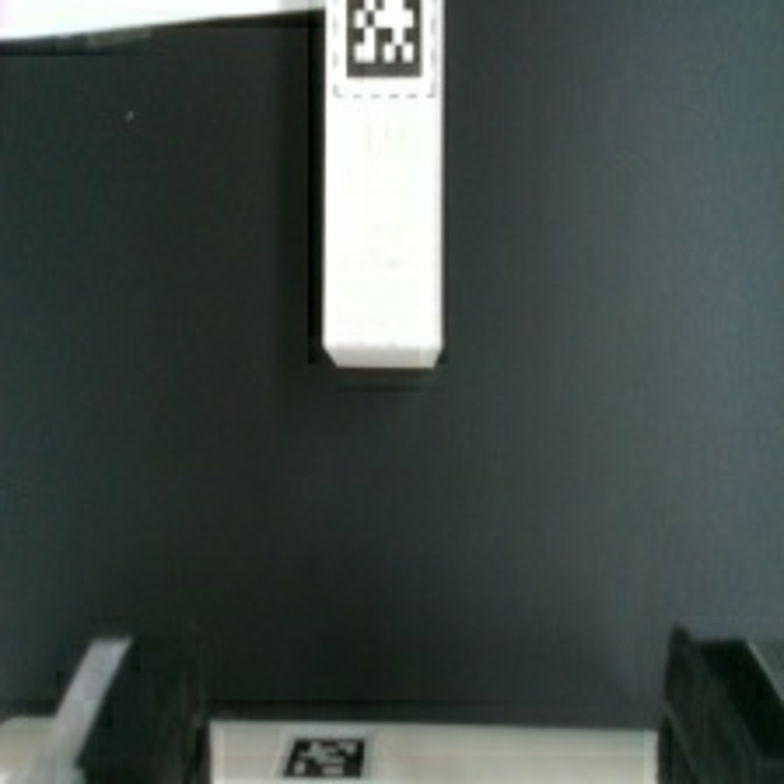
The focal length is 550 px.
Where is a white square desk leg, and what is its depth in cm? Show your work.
Location: (386, 57)
Endpoints: (327, 183), (439, 183)
Size in the image = 439 − 327 = 112 px
Physical size ≈ 2.9 cm
Depth = focal length × physical size ÷ size in the image = 550 × 2.9 ÷ 112 = 14.2 cm
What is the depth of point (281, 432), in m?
0.169
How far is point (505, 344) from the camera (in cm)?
17.0
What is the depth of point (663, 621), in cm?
16.7
